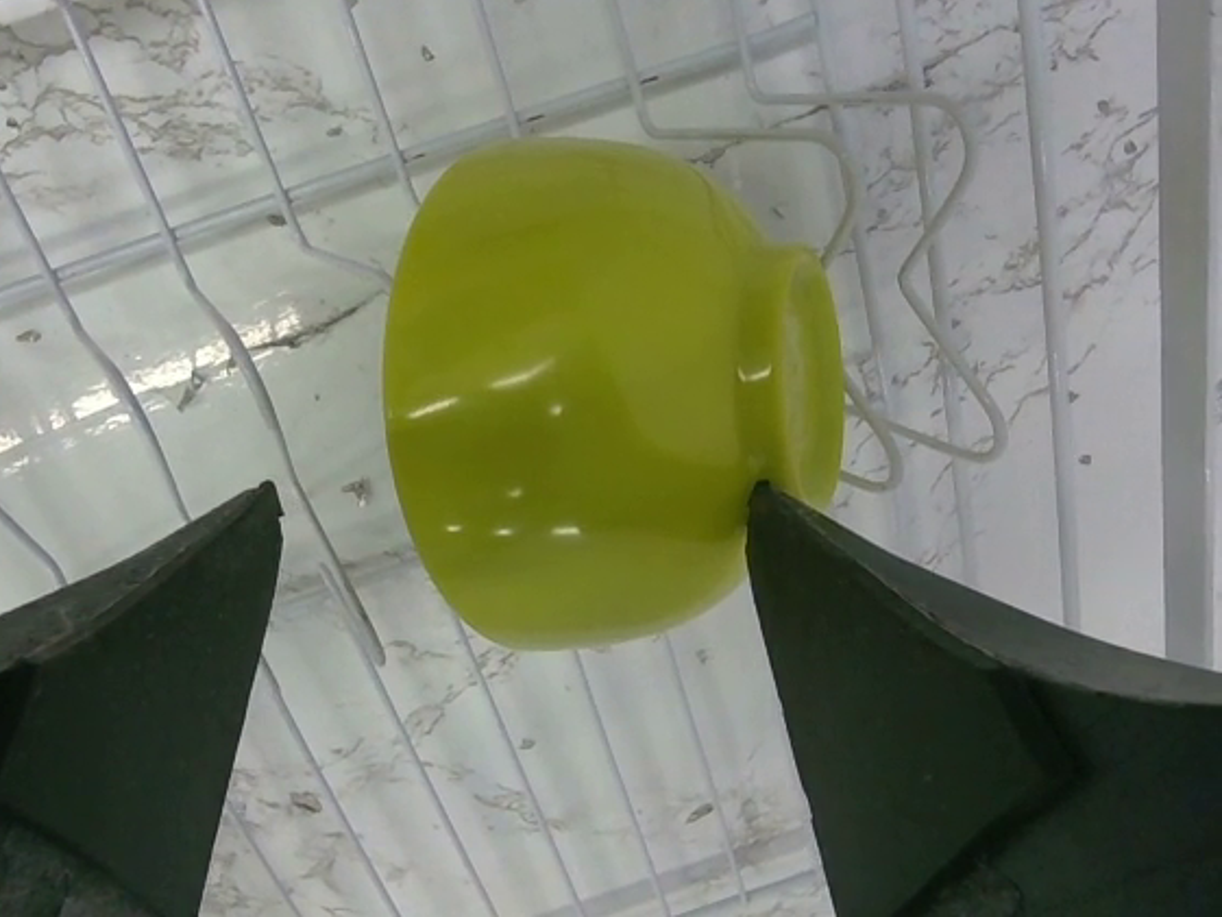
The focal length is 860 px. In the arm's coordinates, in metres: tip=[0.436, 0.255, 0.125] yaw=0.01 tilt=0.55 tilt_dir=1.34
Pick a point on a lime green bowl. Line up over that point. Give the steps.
Lime green bowl: pixel (608, 360)
Spot straight below the gripper: (510, 515)
Gap right in the picture ≈ 0.016 m
Gap up in the picture ≈ 0.028 m
Picture right, in the arm's axes = (cos(yaw), sin(yaw)) = (cos(0.01), sin(0.01)) = (1.000, 0.010)
Picture up, in the arm's axes = (-sin(yaw), cos(yaw)) = (-0.010, 1.000)
Move = gap right * picture right + gap up * picture up = 0.016 * (1.000, 0.010) + 0.028 * (-0.010, 1.000) = (0.016, 0.028) m
Target = tip + move = (0.436, 0.255) + (0.016, 0.028) = (0.452, 0.283) m
Distance to move = sqrt(0.016^2 + 0.028^2) = 0.032 m
Already lined up (within 0.02 m)? 0.032 >= 0.02, so no
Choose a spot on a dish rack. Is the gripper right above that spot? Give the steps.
Dish rack: pixel (149, 112)
Spot straight below the gripper: (510, 515)
Gap right in the picture ≈ -0.078 m
Gap up in the picture ≈ 0.067 m
Picture right, in the arm's axes = (cos(yaw), sin(yaw)) = (cos(0.01), sin(0.01)) = (1.000, 0.010)
Picture up, in the arm's axes = (-sin(yaw), cos(yaw)) = (-0.010, 1.000)
Move = gap right * picture right + gap up * picture up = -0.078 * (1.000, 0.010) + 0.067 * (-0.010, 1.000) = (-0.079, 0.066) m
Target = tip + move = (0.436, 0.255) + (-0.079, 0.066) = (0.357, 0.321) m
Distance to move = sqrt((-0.079)^2 + 0.066^2) = 0.103 m
Lined up (within 0.02 m)? 0.103 >= 0.02, so no
